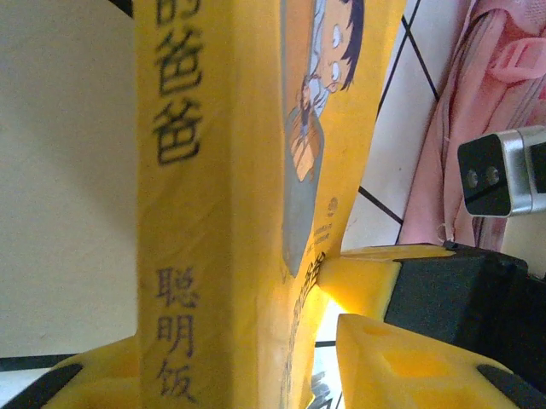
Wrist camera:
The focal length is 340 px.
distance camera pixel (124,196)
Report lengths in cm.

roughly 10.1cm

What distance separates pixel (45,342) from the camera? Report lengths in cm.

roughly 9.5cm

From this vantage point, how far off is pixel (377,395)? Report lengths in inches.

roughly 2.5in

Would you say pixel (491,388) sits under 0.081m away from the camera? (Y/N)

Y

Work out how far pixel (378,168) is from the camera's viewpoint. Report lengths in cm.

roughly 21.9cm

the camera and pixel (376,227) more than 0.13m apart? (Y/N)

Y

